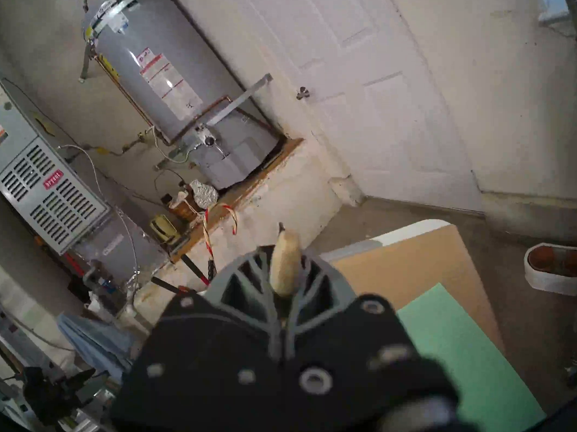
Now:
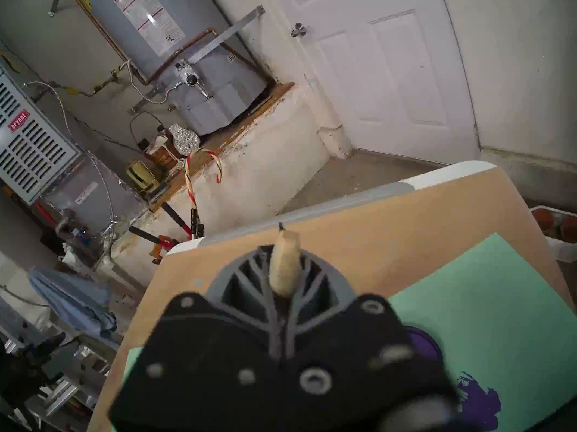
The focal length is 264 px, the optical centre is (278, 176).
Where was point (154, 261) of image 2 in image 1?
hidden
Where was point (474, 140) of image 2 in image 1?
[473, 185]
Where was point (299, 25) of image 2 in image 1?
[303, 88]
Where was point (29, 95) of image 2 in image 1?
[63, 157]
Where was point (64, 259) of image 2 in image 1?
[89, 307]
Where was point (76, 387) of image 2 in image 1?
[97, 426]
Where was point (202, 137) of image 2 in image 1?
[220, 192]
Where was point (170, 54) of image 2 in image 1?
[190, 119]
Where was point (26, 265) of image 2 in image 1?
[53, 311]
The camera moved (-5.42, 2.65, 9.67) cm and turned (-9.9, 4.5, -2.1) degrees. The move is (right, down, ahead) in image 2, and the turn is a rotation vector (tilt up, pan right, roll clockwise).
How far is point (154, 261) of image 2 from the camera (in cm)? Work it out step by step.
Match in image 1: hidden, so can't triangulate
Estimated depth ≈ 129.2 cm
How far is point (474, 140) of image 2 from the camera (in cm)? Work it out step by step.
Match in image 1: (473, 185)
Lens distortion: too large to triangulate
Estimated depth ≈ 101.3 cm
